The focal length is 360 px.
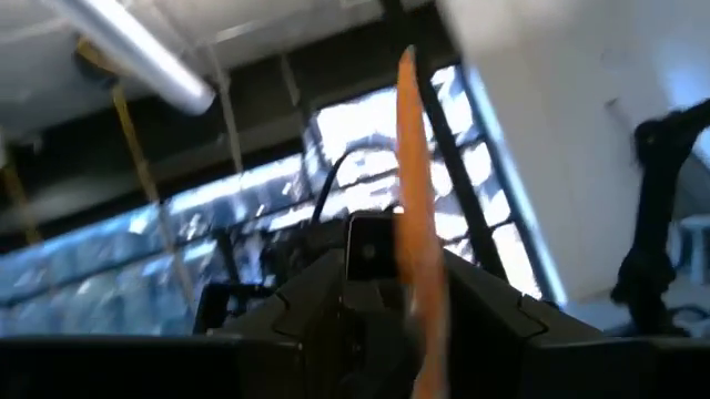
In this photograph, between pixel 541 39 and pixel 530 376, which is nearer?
pixel 530 376

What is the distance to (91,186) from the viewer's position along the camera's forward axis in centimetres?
289.5

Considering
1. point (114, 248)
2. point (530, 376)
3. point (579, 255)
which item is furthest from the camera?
point (114, 248)

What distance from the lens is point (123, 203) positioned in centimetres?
287.9

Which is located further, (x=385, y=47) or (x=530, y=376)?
(x=385, y=47)

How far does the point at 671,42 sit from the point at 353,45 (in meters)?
2.158

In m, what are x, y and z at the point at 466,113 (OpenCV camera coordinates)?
(0.844, -0.702, 2.800)

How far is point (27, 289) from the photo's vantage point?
290.0cm

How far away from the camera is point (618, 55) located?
2.508 metres

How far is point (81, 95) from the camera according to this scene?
2791 mm

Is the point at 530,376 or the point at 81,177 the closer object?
the point at 530,376

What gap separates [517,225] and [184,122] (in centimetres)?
277.3

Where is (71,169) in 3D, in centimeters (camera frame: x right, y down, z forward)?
(-236.0, -28.3, 292.1)

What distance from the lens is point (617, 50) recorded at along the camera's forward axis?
2516 millimetres

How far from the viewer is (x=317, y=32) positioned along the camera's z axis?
293.2 centimetres

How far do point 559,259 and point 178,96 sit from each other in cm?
288.7

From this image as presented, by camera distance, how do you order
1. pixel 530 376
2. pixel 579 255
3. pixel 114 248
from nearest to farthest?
pixel 530 376 → pixel 579 255 → pixel 114 248

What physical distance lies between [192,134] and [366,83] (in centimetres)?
147.6

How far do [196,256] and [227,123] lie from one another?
43.25 inches

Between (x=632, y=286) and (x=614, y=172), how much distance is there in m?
2.278

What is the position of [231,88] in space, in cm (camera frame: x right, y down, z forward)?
(-104.5, -94.9, 294.1)

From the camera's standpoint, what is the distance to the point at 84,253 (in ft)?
9.522

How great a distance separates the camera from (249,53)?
2911 mm
